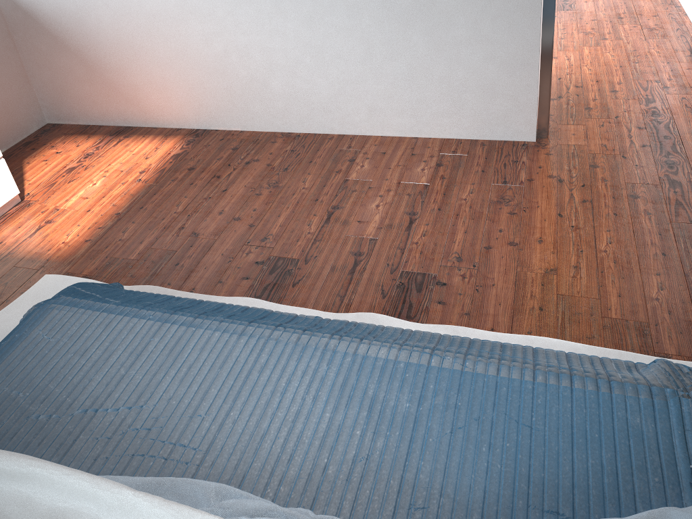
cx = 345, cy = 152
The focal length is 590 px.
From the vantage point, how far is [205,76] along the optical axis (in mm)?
3235

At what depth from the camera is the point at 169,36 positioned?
3.17 m

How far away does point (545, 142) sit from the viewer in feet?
9.30

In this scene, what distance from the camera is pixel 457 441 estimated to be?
1.23 m

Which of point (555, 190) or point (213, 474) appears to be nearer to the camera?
point (213, 474)

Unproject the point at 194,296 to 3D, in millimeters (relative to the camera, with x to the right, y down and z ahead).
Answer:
(-557, 528, 2163)

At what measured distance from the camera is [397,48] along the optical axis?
2821 mm

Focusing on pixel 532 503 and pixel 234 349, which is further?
pixel 234 349

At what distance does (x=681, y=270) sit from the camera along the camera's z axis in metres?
1.99

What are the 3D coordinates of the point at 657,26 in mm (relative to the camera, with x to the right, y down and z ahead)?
(2107, -856, 3992)

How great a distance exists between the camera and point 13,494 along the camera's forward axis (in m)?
1.19

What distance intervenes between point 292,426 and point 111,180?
207 centimetres

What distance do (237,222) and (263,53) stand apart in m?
0.96

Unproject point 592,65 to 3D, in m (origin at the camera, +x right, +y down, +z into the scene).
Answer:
(1.49, -0.53, 3.56)

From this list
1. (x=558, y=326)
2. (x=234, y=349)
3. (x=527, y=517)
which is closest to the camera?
(x=527, y=517)

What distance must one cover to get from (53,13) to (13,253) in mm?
1461

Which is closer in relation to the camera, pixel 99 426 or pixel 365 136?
pixel 99 426

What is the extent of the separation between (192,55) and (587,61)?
235 cm

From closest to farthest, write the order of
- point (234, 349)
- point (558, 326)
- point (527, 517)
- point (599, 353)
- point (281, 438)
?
point (527, 517) → point (281, 438) → point (234, 349) → point (599, 353) → point (558, 326)

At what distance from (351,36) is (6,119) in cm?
217

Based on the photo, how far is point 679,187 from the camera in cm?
240

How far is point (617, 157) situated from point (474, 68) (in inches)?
29.5

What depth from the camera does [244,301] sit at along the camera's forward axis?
2.09m
